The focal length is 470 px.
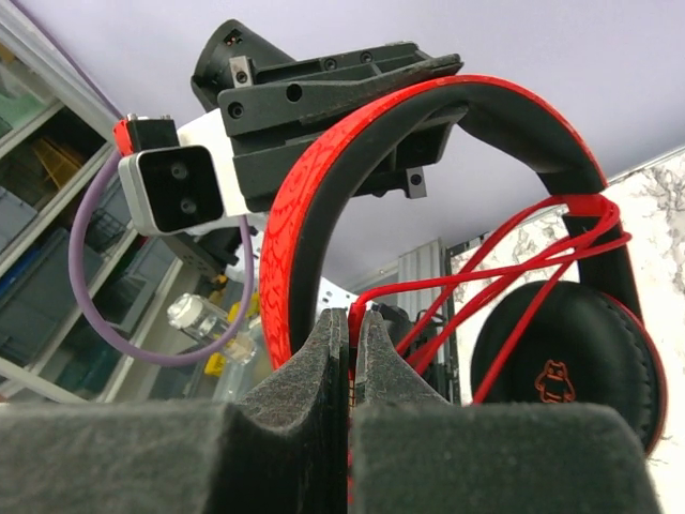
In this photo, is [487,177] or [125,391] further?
[125,391]

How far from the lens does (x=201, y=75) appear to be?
0.308 m

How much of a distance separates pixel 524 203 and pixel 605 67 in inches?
9.79

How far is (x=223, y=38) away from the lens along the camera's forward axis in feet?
0.983

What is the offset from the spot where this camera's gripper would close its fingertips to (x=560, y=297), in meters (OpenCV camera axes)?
(0.088, -0.003, 0.043)

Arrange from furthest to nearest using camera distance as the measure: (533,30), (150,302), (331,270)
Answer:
(150,302), (331,270), (533,30)

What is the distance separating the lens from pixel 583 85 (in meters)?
0.652

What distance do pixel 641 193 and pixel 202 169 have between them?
64.5cm

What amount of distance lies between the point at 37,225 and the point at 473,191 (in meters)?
2.025

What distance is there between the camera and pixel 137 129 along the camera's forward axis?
23.4 cm

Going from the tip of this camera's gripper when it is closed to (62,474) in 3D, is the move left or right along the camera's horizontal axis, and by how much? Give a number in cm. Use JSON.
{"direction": "left", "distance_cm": 2.4}

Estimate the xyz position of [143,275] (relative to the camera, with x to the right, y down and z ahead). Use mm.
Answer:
(-1013, 97, 2447)

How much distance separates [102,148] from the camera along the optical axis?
8.620 feet

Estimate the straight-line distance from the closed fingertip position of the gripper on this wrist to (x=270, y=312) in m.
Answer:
0.030

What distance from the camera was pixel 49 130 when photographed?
250.4cm

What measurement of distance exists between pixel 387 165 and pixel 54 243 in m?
2.250

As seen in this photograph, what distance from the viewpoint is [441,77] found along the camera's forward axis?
15.5cm

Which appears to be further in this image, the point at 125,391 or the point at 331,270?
the point at 125,391

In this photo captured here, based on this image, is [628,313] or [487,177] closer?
[628,313]

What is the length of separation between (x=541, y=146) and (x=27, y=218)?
2.410 m

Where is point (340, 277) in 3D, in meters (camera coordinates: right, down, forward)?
(-0.002, 0.045, 1.001)

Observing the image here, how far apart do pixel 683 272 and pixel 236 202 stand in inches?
21.51

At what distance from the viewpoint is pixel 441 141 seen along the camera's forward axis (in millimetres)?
214

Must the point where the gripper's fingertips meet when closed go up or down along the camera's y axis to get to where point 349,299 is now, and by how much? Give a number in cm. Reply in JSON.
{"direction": "down", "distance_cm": 3.6}

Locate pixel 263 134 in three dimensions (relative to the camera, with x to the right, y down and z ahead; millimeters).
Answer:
(-38, -59, 228)

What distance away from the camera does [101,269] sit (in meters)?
2.270

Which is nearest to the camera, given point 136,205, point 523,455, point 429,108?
point 523,455
